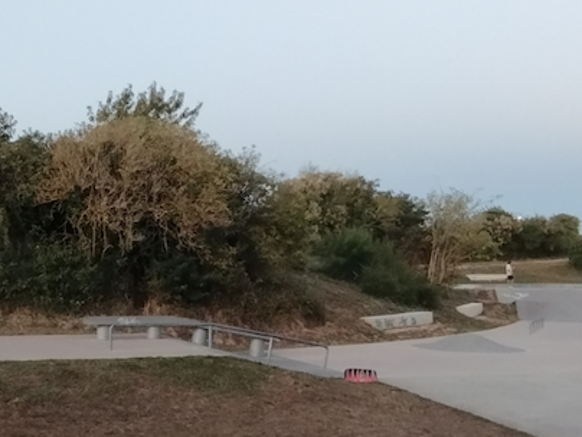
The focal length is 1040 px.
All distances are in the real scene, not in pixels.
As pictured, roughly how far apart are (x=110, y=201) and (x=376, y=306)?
29.4 ft

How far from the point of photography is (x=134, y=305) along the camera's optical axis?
2001 centimetres

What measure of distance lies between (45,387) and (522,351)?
10.9m

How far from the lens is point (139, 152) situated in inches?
763

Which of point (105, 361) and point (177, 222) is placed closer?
point (105, 361)

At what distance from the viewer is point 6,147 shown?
65.8ft

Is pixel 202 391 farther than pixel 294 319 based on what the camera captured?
No

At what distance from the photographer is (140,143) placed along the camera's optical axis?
19.3 metres

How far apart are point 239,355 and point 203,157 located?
5.26m

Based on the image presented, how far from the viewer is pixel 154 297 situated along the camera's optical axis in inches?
786

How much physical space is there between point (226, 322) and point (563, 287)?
23936 millimetres

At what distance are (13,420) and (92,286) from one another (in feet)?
28.5

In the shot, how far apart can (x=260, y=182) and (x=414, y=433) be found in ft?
35.4

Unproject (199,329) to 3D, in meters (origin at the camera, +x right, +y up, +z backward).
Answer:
(-1.55, -1.85, -17.30)

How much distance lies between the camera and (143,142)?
19450mm

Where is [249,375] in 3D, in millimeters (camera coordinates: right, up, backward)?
(-561, -2048, -13641)

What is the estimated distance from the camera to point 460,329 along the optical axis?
25.0 metres

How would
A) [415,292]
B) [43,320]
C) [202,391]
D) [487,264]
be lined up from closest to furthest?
[202,391] < [43,320] < [415,292] < [487,264]

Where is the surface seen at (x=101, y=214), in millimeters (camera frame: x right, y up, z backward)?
(-3614, 75, -19489)

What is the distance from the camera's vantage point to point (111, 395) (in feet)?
39.4

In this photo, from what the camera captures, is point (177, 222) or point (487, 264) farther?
point (487, 264)

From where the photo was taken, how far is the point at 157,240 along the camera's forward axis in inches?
809

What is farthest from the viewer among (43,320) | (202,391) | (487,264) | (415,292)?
(487,264)
